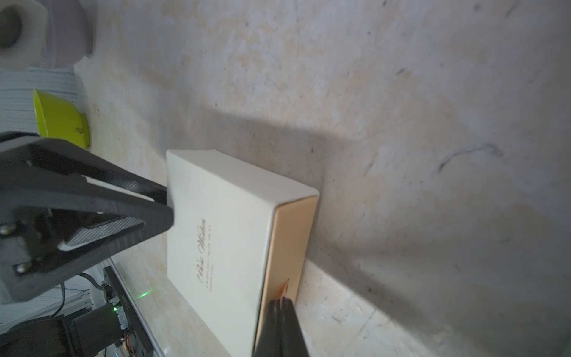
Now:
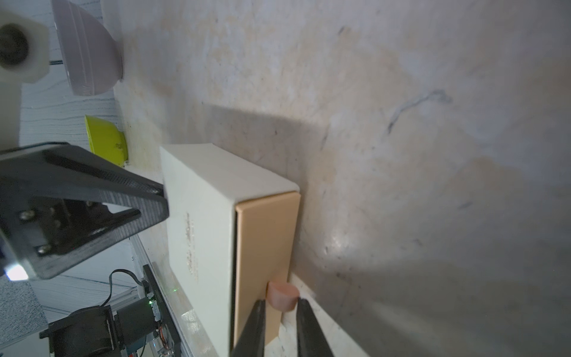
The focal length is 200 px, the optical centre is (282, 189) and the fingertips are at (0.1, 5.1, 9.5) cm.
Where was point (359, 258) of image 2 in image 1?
[395, 277]
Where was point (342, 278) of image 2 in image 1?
[374, 293]
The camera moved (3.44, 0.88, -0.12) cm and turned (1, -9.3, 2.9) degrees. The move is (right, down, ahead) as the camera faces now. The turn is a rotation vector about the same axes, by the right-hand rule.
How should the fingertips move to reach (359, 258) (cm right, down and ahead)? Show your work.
Same point in image 1: (395, 277)
Lens distortion: small
With the camera's turn undone = (395, 277) rotated by (-1, 9.3, -2.9) degrees = (449, 285)
Disparity in x = 449 - 359 = 90 px
Pixels from centre = 449 - 282 = 167 px
Depth = (focal length * move right - pixels from centre * move ahead) / disparity = (200 * 3.44 - 167 * (-0.12)) / 90 = (688 - (-20.04)) / 90 = 708.04 / 90 = 7.9 cm
Right of the camera: about 3.1 cm
Down from the camera: about 2.5 cm
From the fingertips = (right, down, depth) - fingertips = (3.1, 2.5, 7.9) - (0.1, 5.1, 9.5) = (3.0, -2.6, -1.6) cm
Between the fingers? no
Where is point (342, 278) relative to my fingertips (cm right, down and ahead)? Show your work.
Same point in image 1: (374, 293)
Lens distortion: small
With the camera's turn undone = (374, 293) rotated by (-1, 9.3, -2.9) degrees = (424, 302)
Disparity in x = 424 - 342 = 82 px
Pixels from centre = 424 - 282 = 142 px
Depth = (focal length * move right - pixels from centre * move ahead) / disparity = (200 * 3.44 - 142 * (-0.12)) / 82 = (688 - (-17.04)) / 82 = 705.04 / 82 = 8.6 cm
Right of the camera: about 2.6 cm
Down from the camera: about 3.6 cm
From the fingertips = (right, down, depth) - fingertips = (2.6, 3.6, 8.6) - (0.1, 5.1, 9.5) = (2.5, -1.5, -0.9) cm
Between the fingers? maybe
